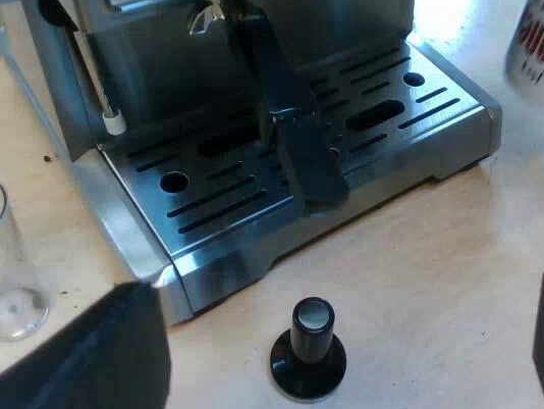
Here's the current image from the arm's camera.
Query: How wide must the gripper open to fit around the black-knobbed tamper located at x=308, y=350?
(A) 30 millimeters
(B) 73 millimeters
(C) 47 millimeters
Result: (C) 47 millimeters
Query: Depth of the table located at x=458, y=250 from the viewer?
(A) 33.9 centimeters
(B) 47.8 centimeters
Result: (B) 47.8 centimeters
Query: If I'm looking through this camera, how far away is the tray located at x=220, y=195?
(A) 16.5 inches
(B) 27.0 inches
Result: (A) 16.5 inches
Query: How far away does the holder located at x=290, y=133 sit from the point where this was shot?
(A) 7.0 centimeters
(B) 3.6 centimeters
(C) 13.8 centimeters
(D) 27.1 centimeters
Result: (D) 27.1 centimeters
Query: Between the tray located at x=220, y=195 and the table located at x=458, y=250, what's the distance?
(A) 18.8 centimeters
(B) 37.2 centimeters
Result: (A) 18.8 centimeters
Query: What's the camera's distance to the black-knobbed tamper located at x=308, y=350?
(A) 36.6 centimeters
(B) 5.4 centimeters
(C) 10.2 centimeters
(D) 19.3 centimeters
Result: (A) 36.6 centimeters
